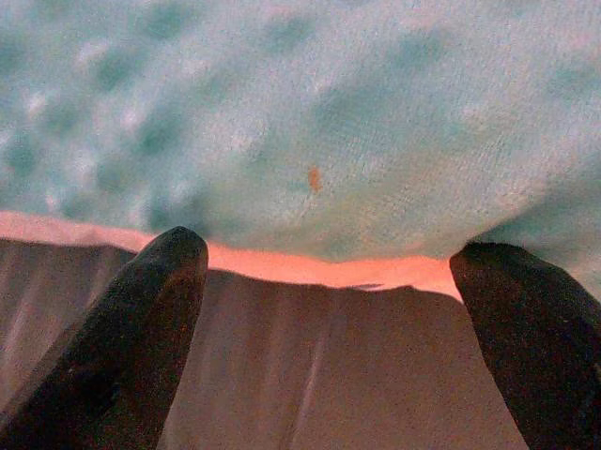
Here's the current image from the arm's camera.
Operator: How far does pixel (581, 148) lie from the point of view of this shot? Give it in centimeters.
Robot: 6.7 centimeters.
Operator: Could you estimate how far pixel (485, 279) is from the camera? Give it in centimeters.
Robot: 8.4 centimeters.
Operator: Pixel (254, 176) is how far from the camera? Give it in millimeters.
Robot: 83 millimeters.
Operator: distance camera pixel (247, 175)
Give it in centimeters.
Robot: 8.3 centimeters.
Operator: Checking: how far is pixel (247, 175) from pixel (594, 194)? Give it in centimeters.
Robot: 6.9 centimeters.
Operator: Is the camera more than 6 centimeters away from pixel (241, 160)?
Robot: Yes.
